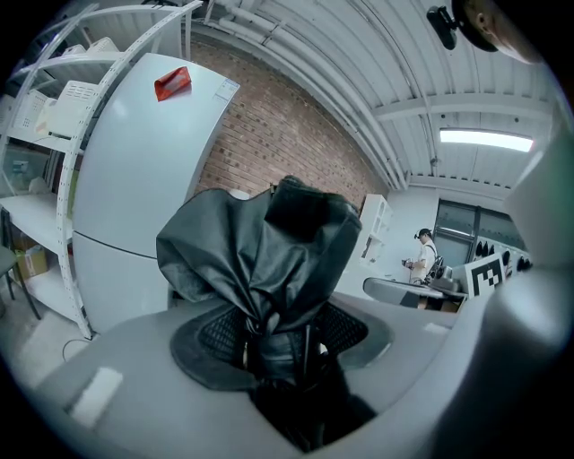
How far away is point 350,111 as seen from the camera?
1.29m

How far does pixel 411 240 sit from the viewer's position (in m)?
2.27

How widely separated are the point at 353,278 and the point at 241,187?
2.09m

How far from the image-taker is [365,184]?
7.186 feet

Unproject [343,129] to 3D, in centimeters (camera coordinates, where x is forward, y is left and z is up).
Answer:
(165.0, -84.6, 145.8)

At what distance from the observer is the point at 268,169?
1.23 metres

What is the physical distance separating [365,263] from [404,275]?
0.94m

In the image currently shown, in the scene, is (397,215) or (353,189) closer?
(353,189)

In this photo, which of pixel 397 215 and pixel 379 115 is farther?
pixel 397 215

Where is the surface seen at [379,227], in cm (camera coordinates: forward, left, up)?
(213.9, -166.2, 1.7)

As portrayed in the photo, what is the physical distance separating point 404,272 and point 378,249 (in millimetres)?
802

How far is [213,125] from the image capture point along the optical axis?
0.43 m

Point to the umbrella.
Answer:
(261,261)

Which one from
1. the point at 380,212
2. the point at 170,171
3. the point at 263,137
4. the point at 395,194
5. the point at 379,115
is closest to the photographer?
the point at 170,171

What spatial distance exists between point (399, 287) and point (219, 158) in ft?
4.18

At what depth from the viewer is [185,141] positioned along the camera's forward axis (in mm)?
394

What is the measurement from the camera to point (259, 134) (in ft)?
3.60

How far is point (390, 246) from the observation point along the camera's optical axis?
8.464 ft
